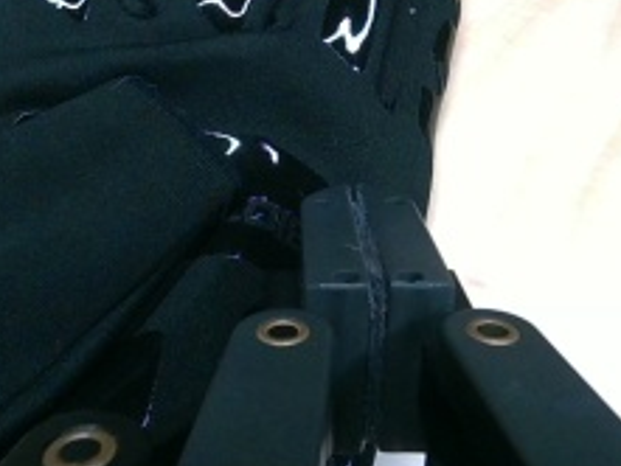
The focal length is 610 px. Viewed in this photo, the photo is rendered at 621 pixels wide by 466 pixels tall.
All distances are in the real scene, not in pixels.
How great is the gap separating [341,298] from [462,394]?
2.1cm

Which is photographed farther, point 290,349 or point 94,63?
point 94,63

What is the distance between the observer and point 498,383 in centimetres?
6.6

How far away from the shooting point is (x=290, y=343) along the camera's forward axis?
7.5cm

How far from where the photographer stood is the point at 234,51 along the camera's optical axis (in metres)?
0.123

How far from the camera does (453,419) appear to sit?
7.2 cm

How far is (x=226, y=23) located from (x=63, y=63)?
0.112ft

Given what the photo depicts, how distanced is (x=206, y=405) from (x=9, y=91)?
0.081m

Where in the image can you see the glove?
(68, 237)

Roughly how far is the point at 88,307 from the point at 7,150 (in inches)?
1.24

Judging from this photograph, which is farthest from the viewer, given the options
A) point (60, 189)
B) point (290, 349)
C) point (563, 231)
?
point (563, 231)

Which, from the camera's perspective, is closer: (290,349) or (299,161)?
(290,349)

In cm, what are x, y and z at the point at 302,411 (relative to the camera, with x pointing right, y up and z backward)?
(-0.1, -1.9, -6.3)

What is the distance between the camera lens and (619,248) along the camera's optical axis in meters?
0.138

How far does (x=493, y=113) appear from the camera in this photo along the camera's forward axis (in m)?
0.147

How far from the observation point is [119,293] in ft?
0.324

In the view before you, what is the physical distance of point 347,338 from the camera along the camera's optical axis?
0.084 meters

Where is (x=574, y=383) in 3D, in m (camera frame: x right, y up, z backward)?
(0.029, -0.017, -0.066)
